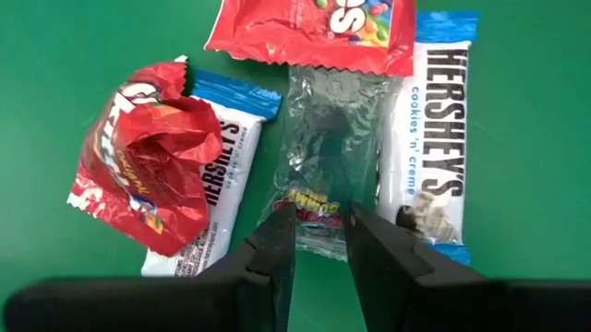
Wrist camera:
distance camera to pixel (x=566, y=177) (cm) ... 10.3
less depth (pixel (x=246, y=294) vs pixel (x=179, y=60)) ... pixel (x=246, y=294)
measured distance pixel (x=259, y=202) to pixel (x=246, y=294) (cm) ... 7.4
pixel (x=509, y=17) range from camera (cm) ... 10.6
real distance pixel (x=179, y=60) to pixel (x=395, y=203) (cm) ... 9.7
